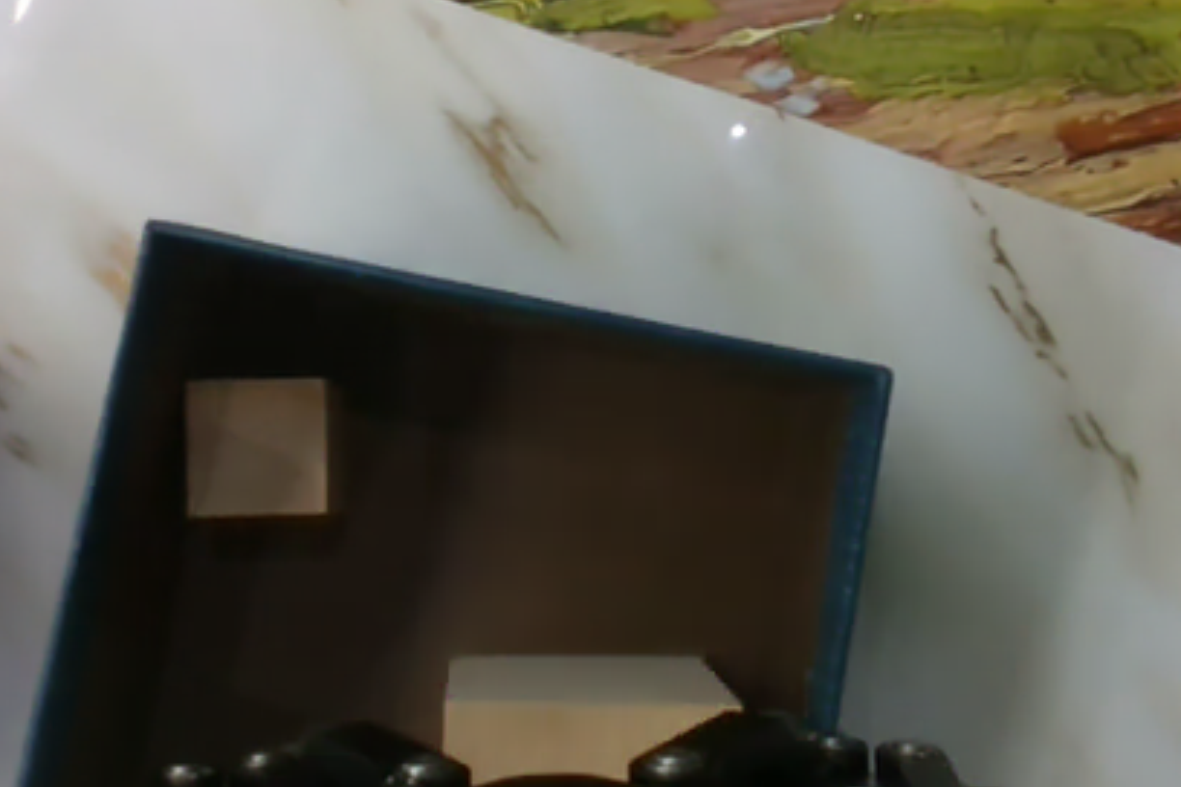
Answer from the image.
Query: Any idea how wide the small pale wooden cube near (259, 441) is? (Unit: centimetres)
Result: Close to 3 centimetres.
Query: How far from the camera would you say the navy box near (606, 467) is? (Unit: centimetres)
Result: About 32 centimetres from the camera.
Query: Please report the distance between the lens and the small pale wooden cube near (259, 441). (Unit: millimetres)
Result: 295 millimetres from the camera.
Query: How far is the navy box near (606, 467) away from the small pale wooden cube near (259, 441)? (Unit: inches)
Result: ~3 inches
